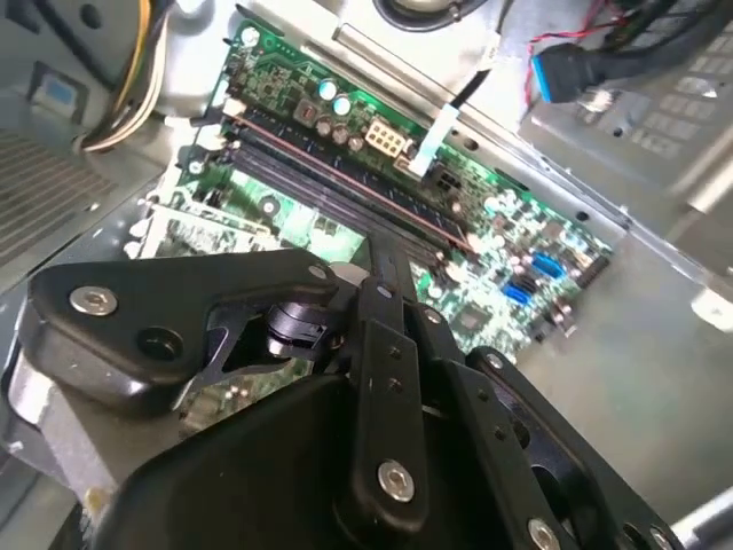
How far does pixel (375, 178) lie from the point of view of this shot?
9.2 inches or so.
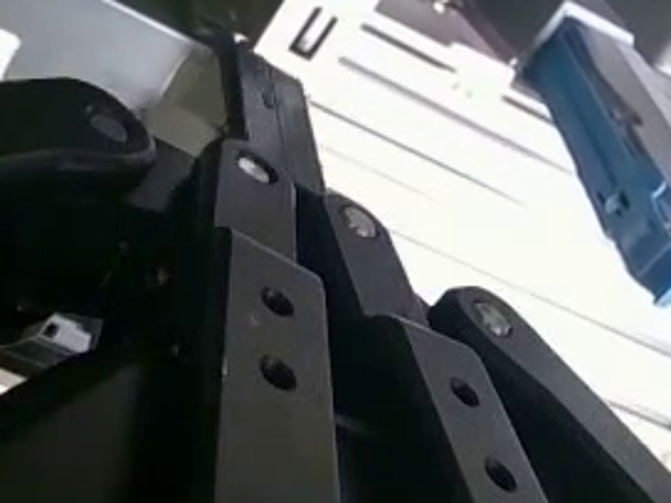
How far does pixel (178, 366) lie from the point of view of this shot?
3.5 inches or so.
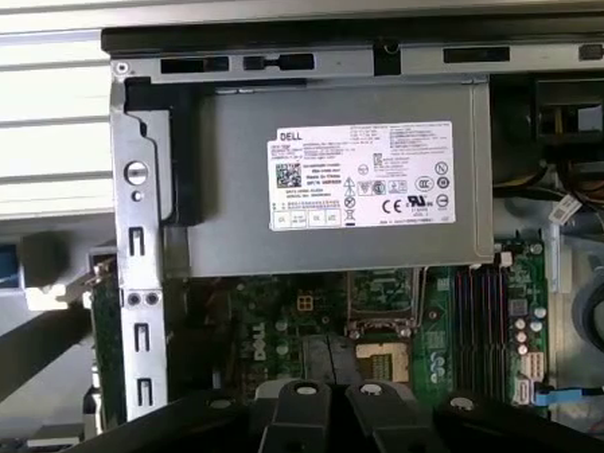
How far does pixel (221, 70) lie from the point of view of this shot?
8.2 inches or so.
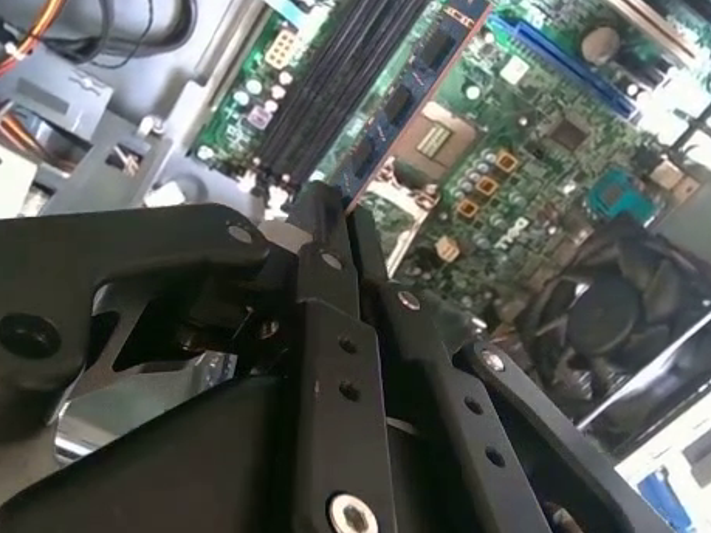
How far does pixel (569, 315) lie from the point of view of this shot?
13.7 inches or so.
